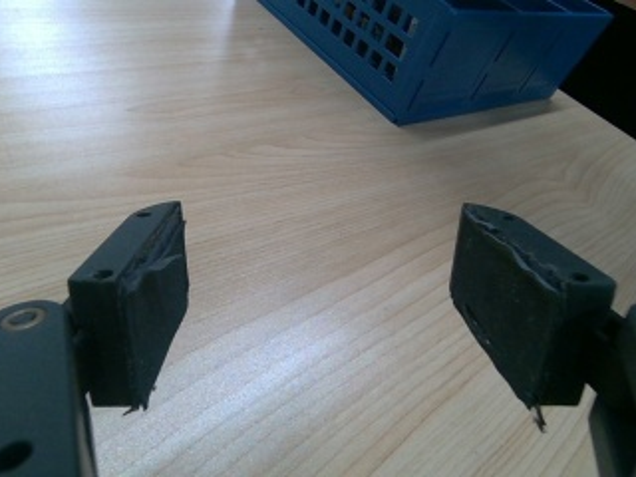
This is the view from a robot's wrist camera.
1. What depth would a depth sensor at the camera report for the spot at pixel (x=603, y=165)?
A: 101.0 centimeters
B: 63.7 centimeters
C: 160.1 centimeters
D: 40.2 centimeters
D
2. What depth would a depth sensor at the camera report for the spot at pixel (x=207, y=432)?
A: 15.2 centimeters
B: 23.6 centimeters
A
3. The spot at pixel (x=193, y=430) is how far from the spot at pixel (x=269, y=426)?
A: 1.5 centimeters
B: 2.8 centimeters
B
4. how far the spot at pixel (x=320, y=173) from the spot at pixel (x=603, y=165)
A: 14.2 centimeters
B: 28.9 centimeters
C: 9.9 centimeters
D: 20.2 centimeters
B
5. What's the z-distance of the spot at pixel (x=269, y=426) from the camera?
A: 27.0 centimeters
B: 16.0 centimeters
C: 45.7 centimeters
B
